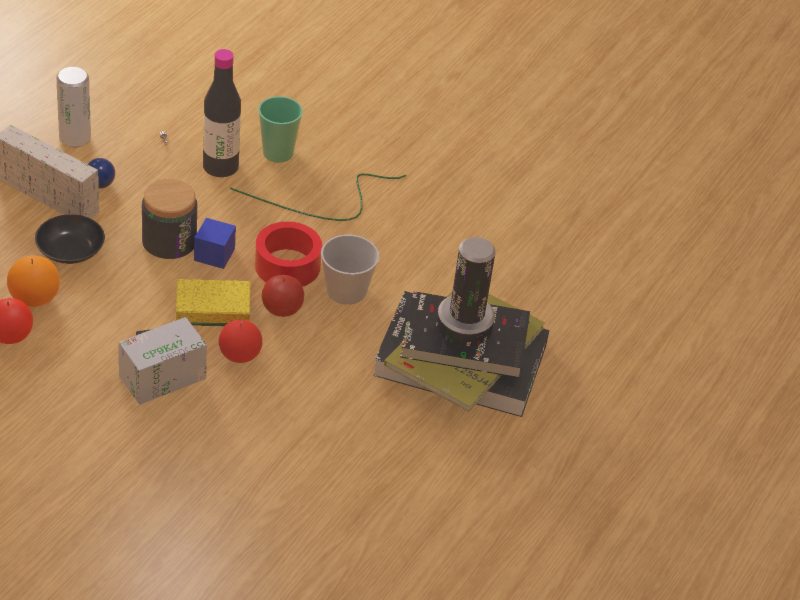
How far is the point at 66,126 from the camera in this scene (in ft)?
10.147

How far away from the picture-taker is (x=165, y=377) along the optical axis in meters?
2.721

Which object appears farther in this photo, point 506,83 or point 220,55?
point 506,83

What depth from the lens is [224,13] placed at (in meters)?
3.433

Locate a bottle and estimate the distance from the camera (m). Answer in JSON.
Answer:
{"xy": [222, 119], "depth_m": 3.020}

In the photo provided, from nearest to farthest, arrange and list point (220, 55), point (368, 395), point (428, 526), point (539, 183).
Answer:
point (428, 526) < point (368, 395) < point (220, 55) < point (539, 183)

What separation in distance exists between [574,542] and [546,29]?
1213mm

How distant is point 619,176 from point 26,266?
3.375 feet

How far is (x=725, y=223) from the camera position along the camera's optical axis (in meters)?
3.137

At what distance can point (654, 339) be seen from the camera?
292.3cm

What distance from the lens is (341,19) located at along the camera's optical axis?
345.3 cm

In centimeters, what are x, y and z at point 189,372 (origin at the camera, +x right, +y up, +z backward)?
(-30.9, -10.7, -274.5)

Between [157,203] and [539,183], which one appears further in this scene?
[539,183]

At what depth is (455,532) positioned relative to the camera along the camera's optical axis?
2.612 meters

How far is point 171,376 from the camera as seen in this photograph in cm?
272.7

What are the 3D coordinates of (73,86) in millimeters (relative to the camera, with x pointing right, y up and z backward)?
(-530, 347, -3034)

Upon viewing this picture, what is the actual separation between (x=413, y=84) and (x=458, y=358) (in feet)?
2.430

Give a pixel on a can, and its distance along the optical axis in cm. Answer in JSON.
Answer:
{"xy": [472, 280], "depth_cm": 269.3}

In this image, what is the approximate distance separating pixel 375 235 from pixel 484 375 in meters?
0.383
